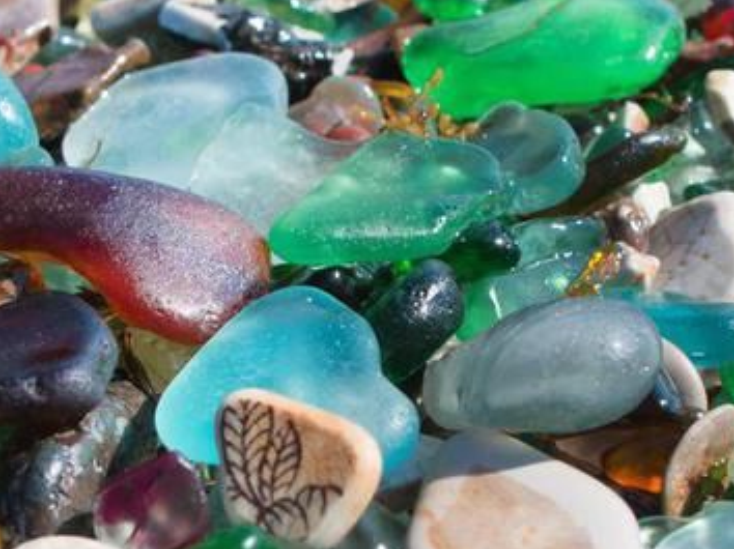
Compared with pixel (27,506), is the emerald green glass piece at (548,52) closer to the camera? Answer: No.
camera to pixel (303,463) distance pls
Roughly is fine. Answer in a sentence. Answer: I'd estimate 19cm.
Give me the depth of pixel (30,378). Roughly is fine. Answer in a sentence. Answer: It's about 20cm away.
distance camera pixel (17,502)
Roughly is fine. Tell me briefly. Answer: Estimated at 20cm.
